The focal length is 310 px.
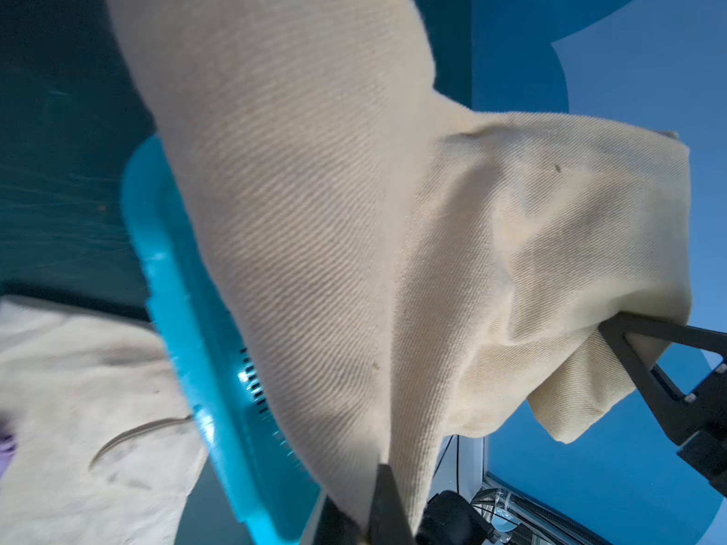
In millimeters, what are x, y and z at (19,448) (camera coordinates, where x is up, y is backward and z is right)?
(-88, -167, -184)

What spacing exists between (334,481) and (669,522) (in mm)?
714

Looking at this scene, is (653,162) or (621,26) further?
(621,26)

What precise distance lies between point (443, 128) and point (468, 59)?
1.076 ft

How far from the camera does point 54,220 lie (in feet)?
0.615

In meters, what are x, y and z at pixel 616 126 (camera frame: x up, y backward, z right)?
(0.081, -0.181, 0.149)

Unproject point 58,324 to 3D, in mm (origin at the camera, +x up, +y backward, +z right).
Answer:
(-27, -174, -168)

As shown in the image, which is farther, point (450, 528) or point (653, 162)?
point (450, 528)

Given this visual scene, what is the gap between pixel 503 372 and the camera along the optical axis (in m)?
0.201

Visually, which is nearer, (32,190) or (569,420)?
(32,190)

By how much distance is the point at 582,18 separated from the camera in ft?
1.213

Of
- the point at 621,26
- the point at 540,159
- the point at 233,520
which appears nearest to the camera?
the point at 540,159

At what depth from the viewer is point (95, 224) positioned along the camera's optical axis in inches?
7.85

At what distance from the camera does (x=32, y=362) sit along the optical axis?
0.167 metres

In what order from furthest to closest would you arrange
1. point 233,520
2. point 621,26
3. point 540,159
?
1. point 621,26
2. point 233,520
3. point 540,159

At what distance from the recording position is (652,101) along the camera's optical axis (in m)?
0.356

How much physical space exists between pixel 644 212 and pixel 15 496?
391 mm

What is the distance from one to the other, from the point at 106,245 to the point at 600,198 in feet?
0.998

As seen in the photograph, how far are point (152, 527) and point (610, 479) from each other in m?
0.667

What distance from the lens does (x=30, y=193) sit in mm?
180

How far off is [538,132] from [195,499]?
36.1 centimetres

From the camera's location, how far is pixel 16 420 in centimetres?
16.5

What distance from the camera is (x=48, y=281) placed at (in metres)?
0.190
